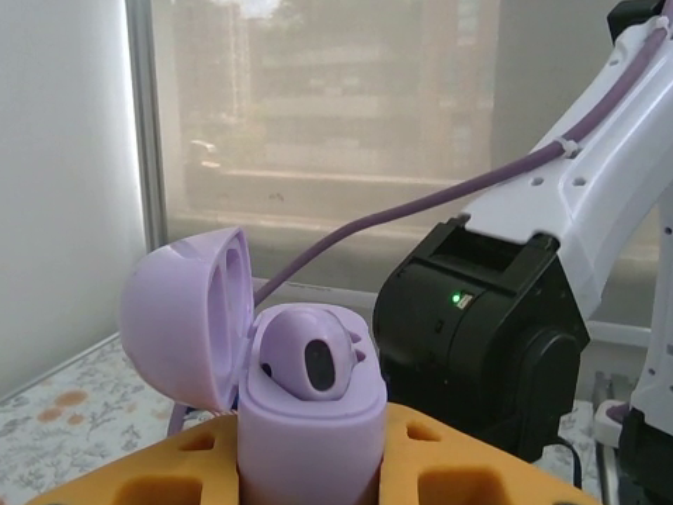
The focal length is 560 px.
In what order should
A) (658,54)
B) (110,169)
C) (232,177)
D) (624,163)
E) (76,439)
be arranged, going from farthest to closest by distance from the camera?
(232,177)
(110,169)
(76,439)
(658,54)
(624,163)

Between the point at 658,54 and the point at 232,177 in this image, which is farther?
the point at 232,177

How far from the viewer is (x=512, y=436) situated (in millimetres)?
224

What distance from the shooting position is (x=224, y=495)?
0.066 m

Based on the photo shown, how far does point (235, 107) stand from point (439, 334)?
0.773 m

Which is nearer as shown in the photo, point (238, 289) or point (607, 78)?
point (238, 289)

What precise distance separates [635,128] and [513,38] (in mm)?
562

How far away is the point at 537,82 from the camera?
0.768m

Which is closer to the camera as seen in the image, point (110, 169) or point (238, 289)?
point (238, 289)

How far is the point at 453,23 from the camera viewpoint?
2.564 feet

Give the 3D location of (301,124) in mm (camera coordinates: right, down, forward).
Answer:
(-58, -209, 897)

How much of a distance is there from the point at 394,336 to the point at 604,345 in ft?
2.198

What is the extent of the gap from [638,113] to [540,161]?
48 mm

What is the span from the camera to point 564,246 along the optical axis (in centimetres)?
23.4

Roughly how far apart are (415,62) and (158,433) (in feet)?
2.020

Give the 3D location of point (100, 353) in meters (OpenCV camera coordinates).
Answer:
(-0.370, 0.159, 0.845)

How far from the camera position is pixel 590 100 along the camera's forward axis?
29.5cm

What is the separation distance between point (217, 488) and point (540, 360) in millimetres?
174

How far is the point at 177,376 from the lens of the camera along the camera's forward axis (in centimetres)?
6.9

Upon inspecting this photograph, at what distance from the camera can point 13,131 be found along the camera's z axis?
28.53 inches

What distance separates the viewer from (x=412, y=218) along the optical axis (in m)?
0.882

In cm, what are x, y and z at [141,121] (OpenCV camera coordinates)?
(-33.8, -22.6, 92.9)

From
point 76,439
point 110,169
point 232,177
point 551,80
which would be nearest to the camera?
point 76,439
